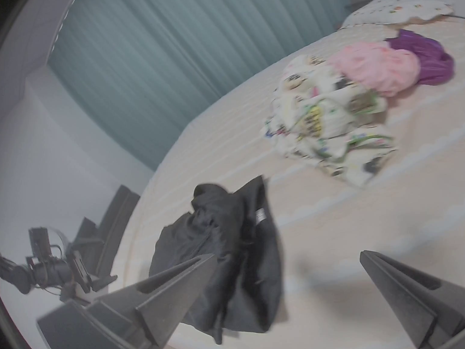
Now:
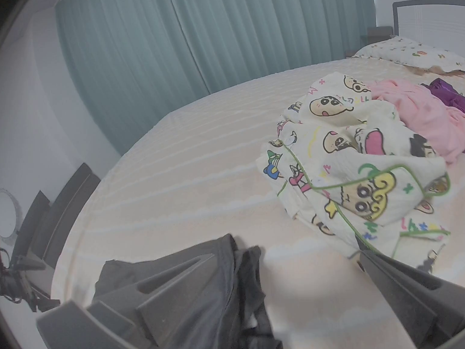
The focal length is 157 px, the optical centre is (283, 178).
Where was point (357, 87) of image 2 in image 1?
[315, 61]
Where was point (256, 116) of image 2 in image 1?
[259, 104]
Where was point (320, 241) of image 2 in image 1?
[301, 164]
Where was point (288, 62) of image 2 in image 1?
[283, 50]
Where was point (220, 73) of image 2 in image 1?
[224, 76]
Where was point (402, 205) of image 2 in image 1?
[335, 121]
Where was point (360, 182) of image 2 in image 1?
[304, 116]
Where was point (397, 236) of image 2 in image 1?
[344, 146]
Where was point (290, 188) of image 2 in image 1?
[279, 138]
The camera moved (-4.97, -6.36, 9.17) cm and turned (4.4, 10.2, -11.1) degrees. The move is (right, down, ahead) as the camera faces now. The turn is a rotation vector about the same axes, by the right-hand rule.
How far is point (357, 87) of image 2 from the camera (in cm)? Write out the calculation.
Same point in image 1: (315, 61)
Lens distortion: too large to triangulate
Depth: about 19.2 cm
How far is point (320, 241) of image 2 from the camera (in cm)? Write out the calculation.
Same point in image 1: (301, 164)
Lens distortion: small
Corrected for the turn = (301, 164) rotated by (-4.4, -10.2, 11.1) degrees = (274, 177)
Parallax in y = 177 - 241 = -64 px
Pixels from centre = 177 - 178 = -1 px
Depth = (focal length * move down - pixels from centre * move ahead) / parallax = (157 * (-6.36) - (-1) * 9.17) / (-64) = (-998.52 - (-9.17)) / (-64) = -989.35 / (-64) = 15.5 cm
